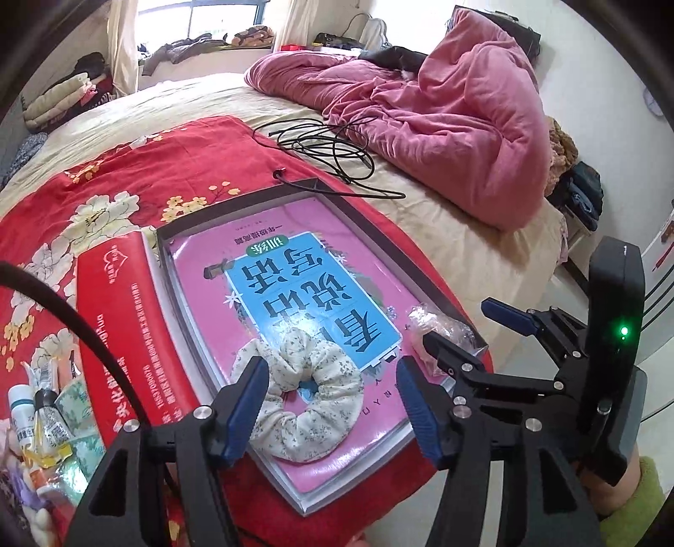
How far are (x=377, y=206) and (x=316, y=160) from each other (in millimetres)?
167

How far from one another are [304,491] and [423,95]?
73.4cm

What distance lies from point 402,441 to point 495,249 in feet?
1.246

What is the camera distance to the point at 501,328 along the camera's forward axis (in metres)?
0.297

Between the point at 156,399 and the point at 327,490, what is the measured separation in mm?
128

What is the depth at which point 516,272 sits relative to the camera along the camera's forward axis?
374 millimetres

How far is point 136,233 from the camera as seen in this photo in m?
0.162

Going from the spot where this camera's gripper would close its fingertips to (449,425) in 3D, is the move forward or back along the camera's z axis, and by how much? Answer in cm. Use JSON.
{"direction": "back", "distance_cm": 5.8}

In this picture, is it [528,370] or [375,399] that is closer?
[375,399]

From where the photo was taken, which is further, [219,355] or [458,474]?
[219,355]

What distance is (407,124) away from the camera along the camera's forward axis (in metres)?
0.443

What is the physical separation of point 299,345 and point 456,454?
14.2cm

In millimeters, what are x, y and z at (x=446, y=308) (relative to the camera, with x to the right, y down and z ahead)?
(117, 15, 253)

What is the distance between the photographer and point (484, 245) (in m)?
0.391

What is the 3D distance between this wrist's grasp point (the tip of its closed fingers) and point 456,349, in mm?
83

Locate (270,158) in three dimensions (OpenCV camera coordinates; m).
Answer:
(-0.116, -0.247, 0.414)

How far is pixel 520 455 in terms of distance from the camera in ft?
0.179

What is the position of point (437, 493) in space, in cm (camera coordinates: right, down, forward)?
(30.3, 58.7, 54.9)

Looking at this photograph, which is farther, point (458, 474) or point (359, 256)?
point (359, 256)

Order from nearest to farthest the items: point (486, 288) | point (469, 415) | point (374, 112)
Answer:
point (469, 415)
point (486, 288)
point (374, 112)

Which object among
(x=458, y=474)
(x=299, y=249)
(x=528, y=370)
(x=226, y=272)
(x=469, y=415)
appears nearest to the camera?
(x=458, y=474)

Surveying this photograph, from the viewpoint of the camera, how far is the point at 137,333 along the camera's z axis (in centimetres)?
12.0

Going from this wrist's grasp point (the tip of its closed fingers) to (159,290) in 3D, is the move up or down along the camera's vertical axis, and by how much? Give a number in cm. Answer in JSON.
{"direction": "up", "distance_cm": 3.7}

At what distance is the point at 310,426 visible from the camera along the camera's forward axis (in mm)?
163

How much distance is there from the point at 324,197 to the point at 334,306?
0.171 metres

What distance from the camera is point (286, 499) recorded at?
0.126 meters

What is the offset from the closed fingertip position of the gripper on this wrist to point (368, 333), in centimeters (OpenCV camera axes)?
(3.3, 0.3, 11.2)
